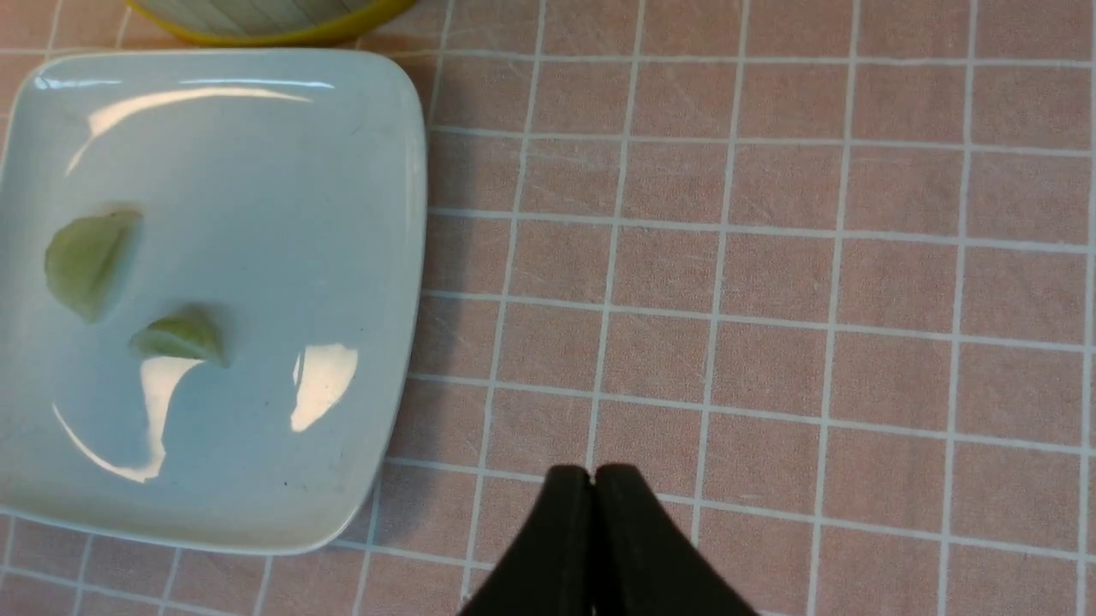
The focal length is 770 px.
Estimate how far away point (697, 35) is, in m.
0.358
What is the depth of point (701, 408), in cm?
32.9
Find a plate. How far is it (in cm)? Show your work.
Location: (256, 170)
Endpoints: (213, 50), (213, 551)
Apparent span = 551 - 50 = 501 px
Actual span: about 24.2 cm
Distance from the camera = focal length * actual span / apparent span = 770 * 24.2 / 501 = 37.2 cm
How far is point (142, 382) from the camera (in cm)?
38.5
